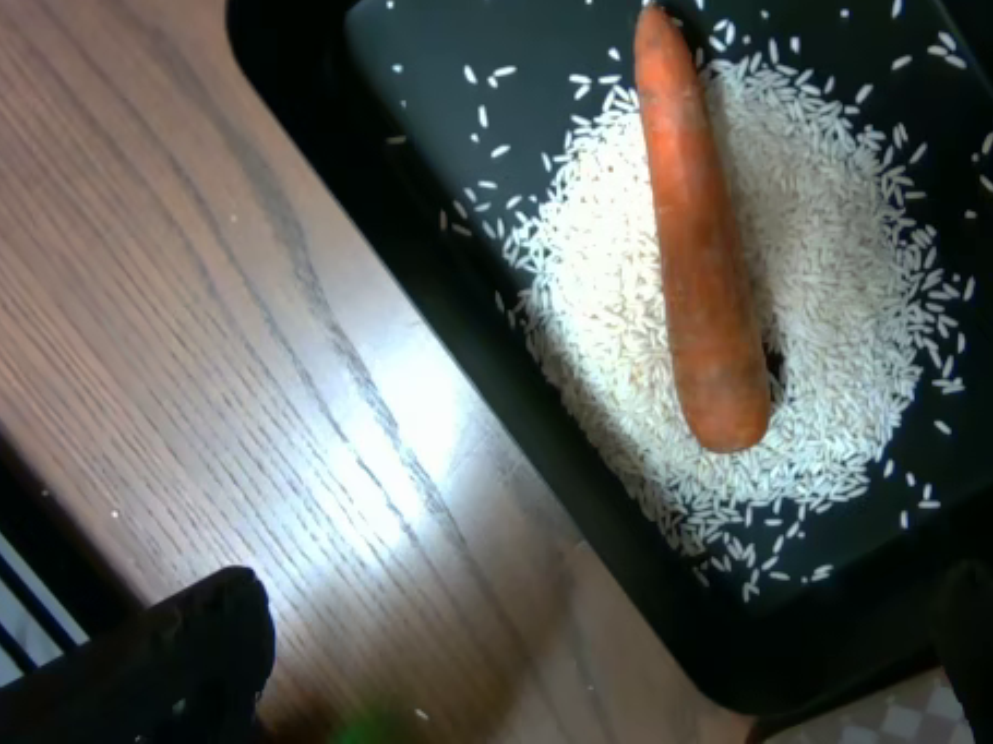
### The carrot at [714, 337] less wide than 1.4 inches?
Yes

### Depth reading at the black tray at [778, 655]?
9.4 inches

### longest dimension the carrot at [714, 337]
5.0 inches

